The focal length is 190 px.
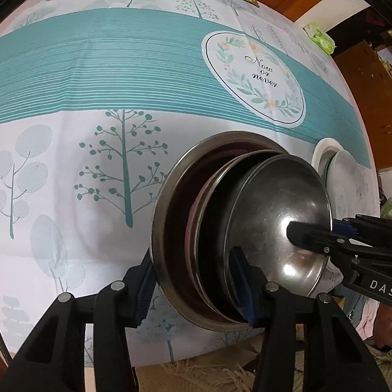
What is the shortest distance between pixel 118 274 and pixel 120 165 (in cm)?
9.1

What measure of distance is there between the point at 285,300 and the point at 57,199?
16.7cm

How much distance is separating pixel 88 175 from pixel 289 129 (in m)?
0.254

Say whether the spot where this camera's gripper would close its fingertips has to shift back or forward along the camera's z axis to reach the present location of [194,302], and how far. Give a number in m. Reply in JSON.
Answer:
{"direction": "back", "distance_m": 0.030}

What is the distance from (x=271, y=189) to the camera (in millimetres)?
124

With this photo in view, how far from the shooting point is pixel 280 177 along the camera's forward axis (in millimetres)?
121

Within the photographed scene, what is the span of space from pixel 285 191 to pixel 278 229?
3.1 cm

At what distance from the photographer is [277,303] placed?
0.061 meters

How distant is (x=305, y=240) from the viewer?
0.124m

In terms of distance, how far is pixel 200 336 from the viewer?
0.492 feet

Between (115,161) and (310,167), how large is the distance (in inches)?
6.02

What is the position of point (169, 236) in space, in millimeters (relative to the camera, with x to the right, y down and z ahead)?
(-14, 22, 98)

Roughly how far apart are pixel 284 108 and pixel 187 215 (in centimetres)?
24.0

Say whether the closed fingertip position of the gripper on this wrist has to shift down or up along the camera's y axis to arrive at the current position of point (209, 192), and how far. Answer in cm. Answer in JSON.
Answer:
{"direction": "up", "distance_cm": 4.2}

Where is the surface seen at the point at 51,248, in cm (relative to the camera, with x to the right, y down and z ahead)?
(-11.9, 4.2, 11.4)

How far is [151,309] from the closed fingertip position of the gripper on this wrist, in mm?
70

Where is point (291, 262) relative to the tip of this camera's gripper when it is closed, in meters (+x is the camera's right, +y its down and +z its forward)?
(0.081, 0.013, 0.002)

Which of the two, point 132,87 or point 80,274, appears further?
point 132,87

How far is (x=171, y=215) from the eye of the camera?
0.100 m

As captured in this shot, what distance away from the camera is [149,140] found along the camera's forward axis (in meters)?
0.157

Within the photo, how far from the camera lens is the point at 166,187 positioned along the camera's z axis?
10.0 cm

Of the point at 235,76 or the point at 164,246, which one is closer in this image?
the point at 164,246

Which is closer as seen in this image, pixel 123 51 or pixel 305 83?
pixel 123 51

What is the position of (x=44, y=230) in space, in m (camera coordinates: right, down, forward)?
(-0.125, 0.027, 0.113)

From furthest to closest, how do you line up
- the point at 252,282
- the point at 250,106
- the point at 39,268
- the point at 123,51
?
the point at 250,106 > the point at 123,51 > the point at 39,268 > the point at 252,282

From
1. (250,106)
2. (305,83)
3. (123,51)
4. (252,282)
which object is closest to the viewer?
(252,282)

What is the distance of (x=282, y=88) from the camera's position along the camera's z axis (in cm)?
24.6
